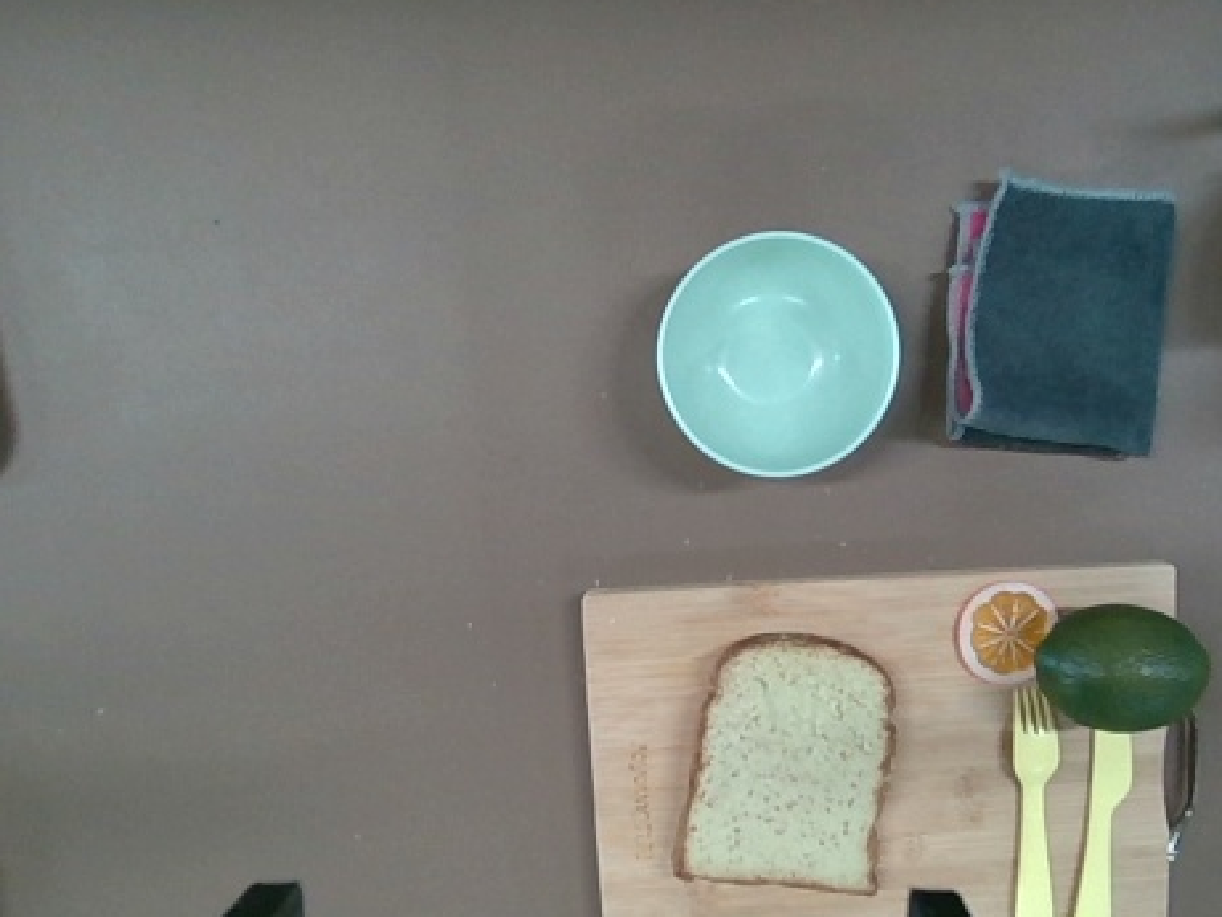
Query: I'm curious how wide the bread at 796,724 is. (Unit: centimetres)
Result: About 10.4 centimetres, judging by the image.
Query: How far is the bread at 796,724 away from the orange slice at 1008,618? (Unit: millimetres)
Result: They're about 132 millimetres apart.
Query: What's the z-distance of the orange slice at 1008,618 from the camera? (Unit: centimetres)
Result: Around 56.7 centimetres.
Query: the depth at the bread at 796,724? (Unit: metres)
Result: Its depth is about 0.559 metres.
